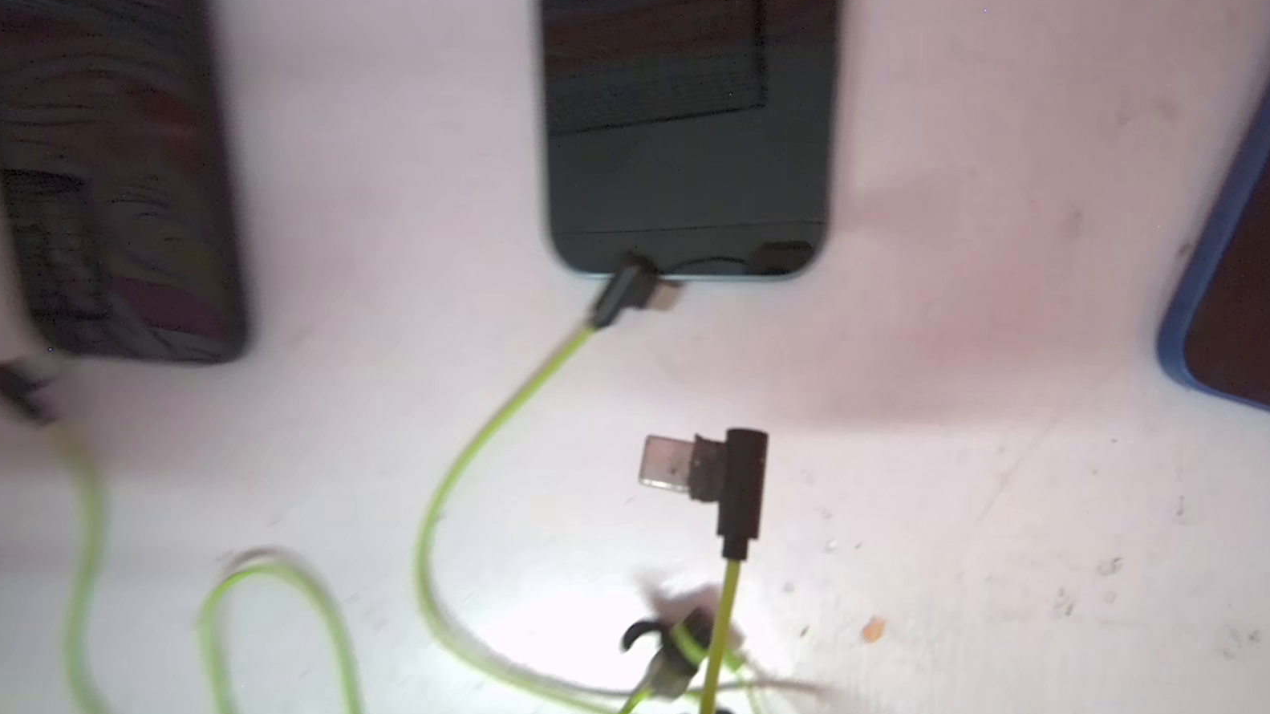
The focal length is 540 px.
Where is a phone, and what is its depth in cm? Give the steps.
Pixel: (690, 47)
Endpoints: (545, 117), (833, 117)
Apparent span = 833 − 545 = 288 px
Real span ≈ 7.1 cm
Distance = focal length × real span / apparent span = 540 × 7.1 / 288 = 13.3 cm
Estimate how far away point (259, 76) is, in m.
0.14
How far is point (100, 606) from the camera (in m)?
0.19
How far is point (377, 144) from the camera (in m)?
0.14
